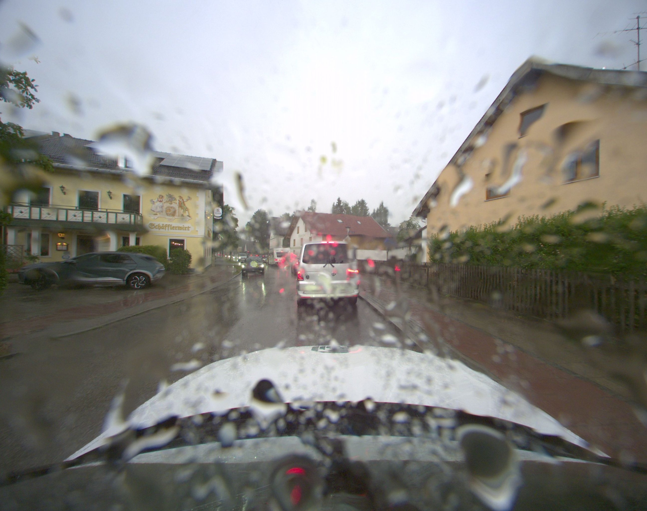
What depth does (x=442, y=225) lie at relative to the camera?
13393 millimetres

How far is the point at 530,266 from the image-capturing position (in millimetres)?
5344

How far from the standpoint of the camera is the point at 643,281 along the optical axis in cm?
345

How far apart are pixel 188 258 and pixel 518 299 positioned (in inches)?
716

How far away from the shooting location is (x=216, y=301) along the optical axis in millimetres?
8446

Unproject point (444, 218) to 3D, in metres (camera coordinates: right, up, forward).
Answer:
(6.37, 1.94, 13.25)

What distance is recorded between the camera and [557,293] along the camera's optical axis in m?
4.61

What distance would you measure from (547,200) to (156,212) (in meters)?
22.2

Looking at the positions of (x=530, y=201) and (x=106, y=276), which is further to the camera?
(x=106, y=276)

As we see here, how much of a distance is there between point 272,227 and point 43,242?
50092 mm

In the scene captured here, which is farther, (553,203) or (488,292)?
(553,203)

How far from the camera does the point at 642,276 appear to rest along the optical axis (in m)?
3.46

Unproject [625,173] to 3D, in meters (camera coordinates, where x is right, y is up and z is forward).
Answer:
(8.80, 2.37, 7.15)

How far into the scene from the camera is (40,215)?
14.1 m

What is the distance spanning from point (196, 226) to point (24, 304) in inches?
471

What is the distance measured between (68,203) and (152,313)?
1552cm

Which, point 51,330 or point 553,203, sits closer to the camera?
point 51,330

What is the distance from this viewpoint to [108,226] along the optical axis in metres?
15.3

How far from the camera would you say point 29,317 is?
605cm

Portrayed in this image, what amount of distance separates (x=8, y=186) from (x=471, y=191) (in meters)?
16.4

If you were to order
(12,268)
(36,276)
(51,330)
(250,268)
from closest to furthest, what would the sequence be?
1. (51,330)
2. (12,268)
3. (36,276)
4. (250,268)

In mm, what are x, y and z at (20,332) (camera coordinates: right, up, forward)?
(-6314, -1584, 4978)

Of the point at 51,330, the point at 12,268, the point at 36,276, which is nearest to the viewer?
the point at 51,330
